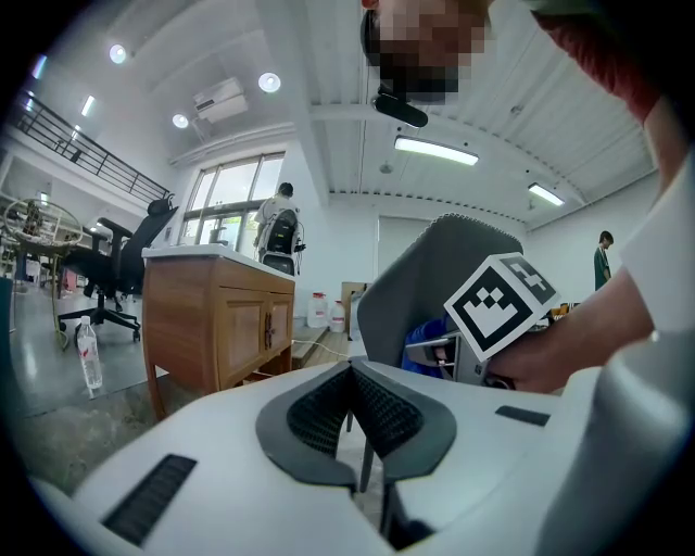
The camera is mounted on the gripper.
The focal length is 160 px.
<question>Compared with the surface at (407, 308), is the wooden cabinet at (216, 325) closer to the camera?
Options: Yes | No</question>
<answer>No</answer>
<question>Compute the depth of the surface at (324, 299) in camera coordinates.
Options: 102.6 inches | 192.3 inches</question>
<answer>102.6 inches</answer>
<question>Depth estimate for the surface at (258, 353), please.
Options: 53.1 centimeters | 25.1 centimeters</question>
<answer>53.1 centimeters</answer>
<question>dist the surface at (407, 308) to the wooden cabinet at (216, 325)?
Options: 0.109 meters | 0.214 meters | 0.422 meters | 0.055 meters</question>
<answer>0.422 meters</answer>
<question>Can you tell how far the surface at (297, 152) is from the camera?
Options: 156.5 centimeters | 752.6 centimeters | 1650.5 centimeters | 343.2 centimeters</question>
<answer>343.2 centimeters</answer>
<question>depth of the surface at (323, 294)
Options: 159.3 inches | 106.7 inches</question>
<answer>106.7 inches</answer>
